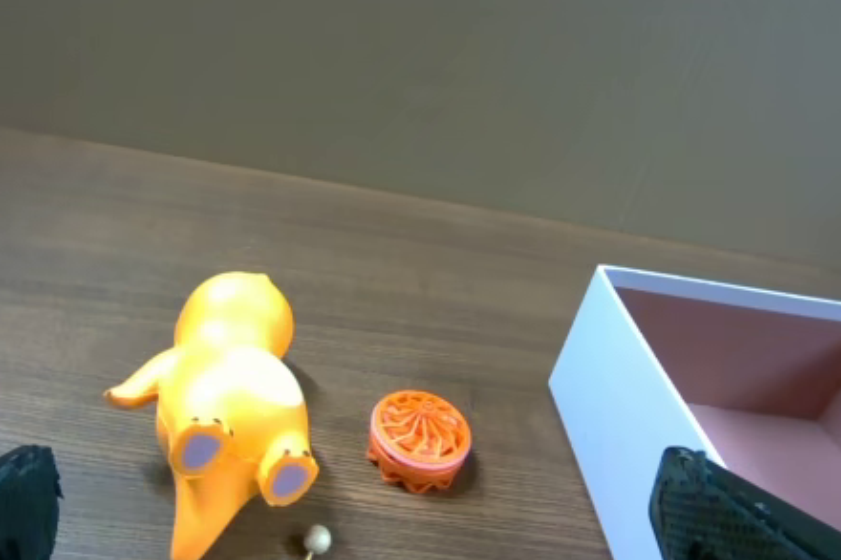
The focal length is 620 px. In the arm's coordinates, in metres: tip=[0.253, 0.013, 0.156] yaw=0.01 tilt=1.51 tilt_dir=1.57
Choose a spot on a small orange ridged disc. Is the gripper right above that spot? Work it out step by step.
Small orange ridged disc: at (419, 438)
Going straight down, the gripper lands: below the picture
Offset right in the picture ≈ 0.058 m
Offset up in the picture ≈ 0.157 m
Picture right, in the arm's axes = (cos(yaw), sin(yaw)) = (cos(0.01), sin(0.01)) = (1.000, 0.010)
Picture up, in the arm's axes = (-sin(yaw), cos(yaw)) = (-0.010, 1.000)
Move = offset right × picture right + offset up × picture up = 0.058 × (1.000, 0.010) + 0.157 × (-0.010, 1.000) = (0.056, 0.158) m
Target = tip + move = (0.253, 0.013) + (0.056, 0.158) = (0.309, 0.171) m
Distance to move = √(0.056² + 0.158²) = 0.168 m
Lined up (within 0.02 m)? 0.168 ≥ 0.02, so no
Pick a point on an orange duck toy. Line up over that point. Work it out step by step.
Orange duck toy: at (232, 411)
Going straight down, the gripper lands: below the picture
Offset right in the picture ≈ -0.031 m
Offset up in the picture ≈ 0.115 m
Picture right, in the arm's axes = (cos(yaw), sin(yaw)) = (cos(0.01), sin(0.01)) = (1.000, 0.010)
Picture up, in the arm's axes = (-sin(yaw), cos(yaw)) = (-0.010, 1.000)
Move = offset right × picture right + offset up × picture up = -0.031 × (1.000, 0.010) + 0.115 × (-0.010, 1.000) = (-0.032, 0.115) m
Target = tip + move = (0.253, 0.013) + (-0.032, 0.115) = (0.221, 0.128) m
Distance to move = √((-0.032)² + 0.115²) = 0.119 m
Lined up already (within 0.02 m)? 0.119 ≥ 0.02, so no
